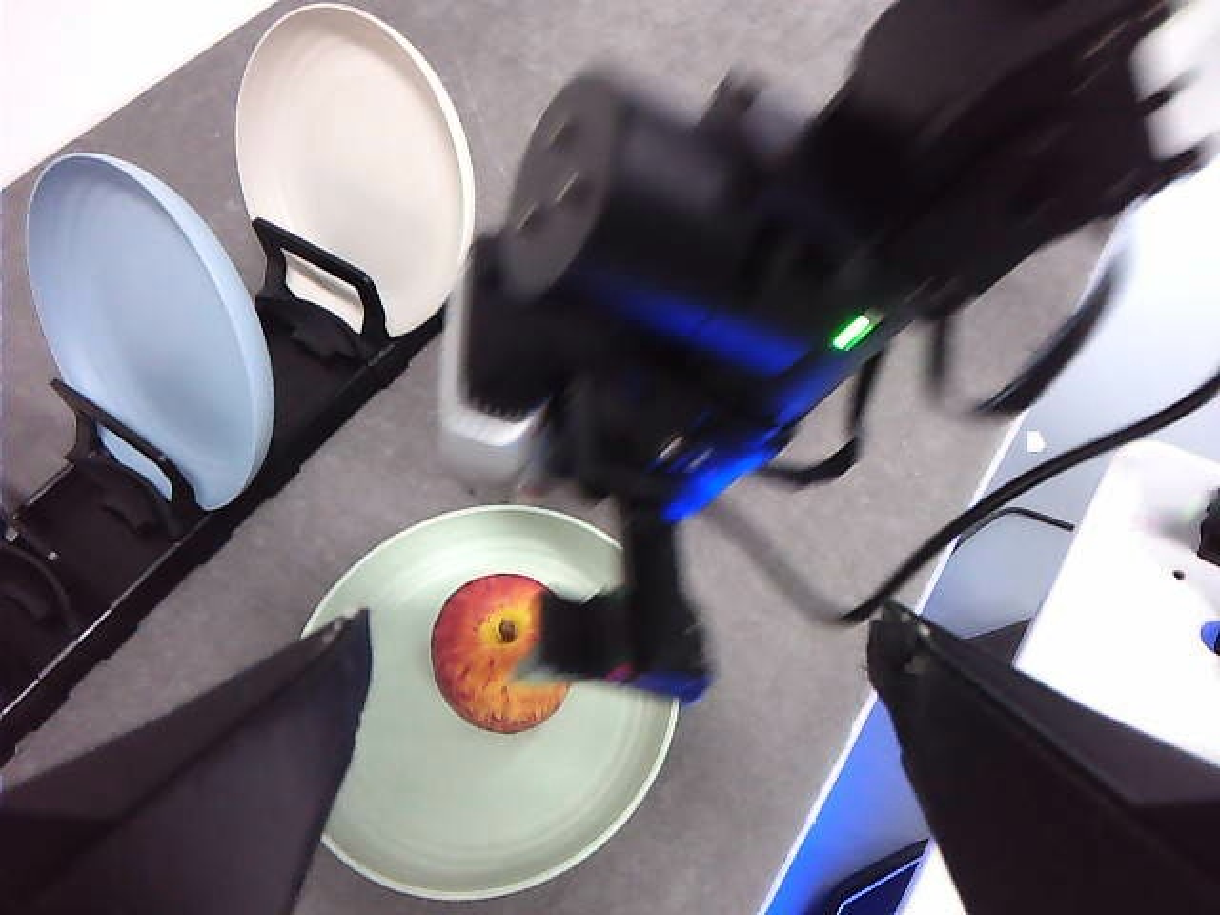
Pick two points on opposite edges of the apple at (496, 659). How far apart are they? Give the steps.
Real size: about 7.4 cm
Edge pixels: (478, 577), (512, 732)
Size in pixels = sqrt((512 - 478)^2 + (732 - 577)^2) = 159 px
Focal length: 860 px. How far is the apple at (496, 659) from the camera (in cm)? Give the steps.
Distance from the camera = focal length * real size / size in pixels = 860 * 7.4 / 159 = 40.0 cm
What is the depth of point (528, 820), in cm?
41.4
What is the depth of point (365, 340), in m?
0.568
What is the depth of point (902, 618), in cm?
12.3
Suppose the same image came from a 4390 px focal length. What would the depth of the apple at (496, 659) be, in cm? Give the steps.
Distance from the camera = focal length * real size / size in pixels = 4390 * 7.4 / 159 = 204.3 cm
